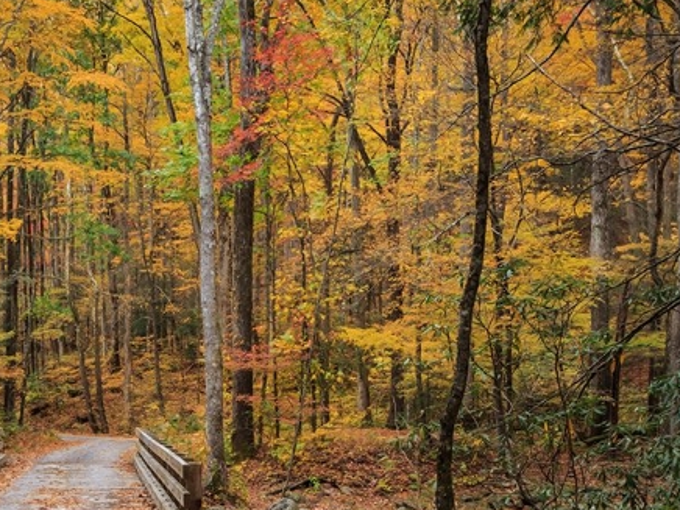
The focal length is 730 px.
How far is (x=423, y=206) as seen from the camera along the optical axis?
17.8 meters

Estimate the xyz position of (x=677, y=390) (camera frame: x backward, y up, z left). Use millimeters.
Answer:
(-8578, -1536, -3791)

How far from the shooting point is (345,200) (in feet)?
61.2

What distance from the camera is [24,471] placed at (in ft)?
49.1

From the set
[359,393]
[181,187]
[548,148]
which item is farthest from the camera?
[359,393]

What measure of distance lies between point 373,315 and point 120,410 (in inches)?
563

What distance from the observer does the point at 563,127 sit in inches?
501

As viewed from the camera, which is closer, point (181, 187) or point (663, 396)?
point (663, 396)

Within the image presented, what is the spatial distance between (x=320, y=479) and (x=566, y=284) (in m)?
7.09

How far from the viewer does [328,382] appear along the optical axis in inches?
705

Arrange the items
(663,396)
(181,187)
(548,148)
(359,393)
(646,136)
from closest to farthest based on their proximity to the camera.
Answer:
(646,136)
(663,396)
(548,148)
(181,187)
(359,393)

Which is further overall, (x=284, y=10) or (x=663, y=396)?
(x=284, y=10)

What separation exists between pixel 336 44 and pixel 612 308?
13.3 metres

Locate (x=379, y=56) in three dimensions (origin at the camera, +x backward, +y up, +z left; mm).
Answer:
(-14314, 3819, -747)

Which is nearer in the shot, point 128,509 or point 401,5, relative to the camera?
point 128,509

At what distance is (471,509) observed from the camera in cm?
1298

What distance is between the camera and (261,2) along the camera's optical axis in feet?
53.9

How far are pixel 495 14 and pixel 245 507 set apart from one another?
785cm

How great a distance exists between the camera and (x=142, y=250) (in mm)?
33311

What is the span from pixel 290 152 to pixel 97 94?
1098 centimetres

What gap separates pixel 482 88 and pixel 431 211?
32.0 feet

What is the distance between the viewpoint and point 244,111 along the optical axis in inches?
563

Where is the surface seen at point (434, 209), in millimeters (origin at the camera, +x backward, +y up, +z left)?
(-18494, 1120, -2320)
